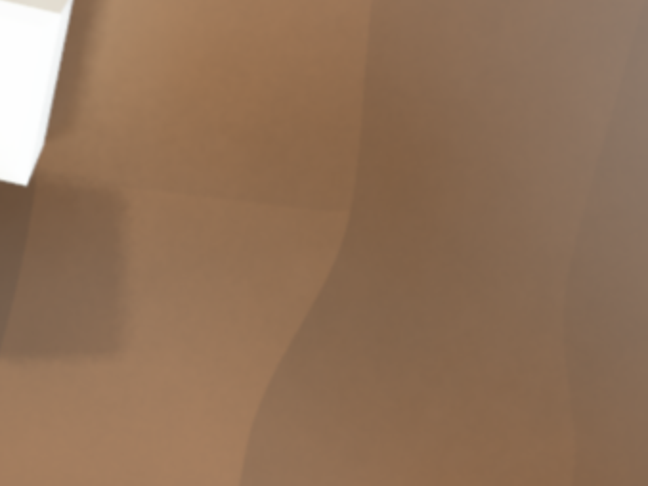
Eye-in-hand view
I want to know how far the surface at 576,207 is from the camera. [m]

Close to 0.17 m.

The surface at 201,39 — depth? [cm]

15 cm or so.

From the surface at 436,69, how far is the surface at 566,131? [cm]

Close to 2 cm.

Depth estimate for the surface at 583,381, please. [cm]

Maybe 17 cm.

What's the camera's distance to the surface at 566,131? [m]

Depth: 0.16 m.

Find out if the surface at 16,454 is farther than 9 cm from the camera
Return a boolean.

True

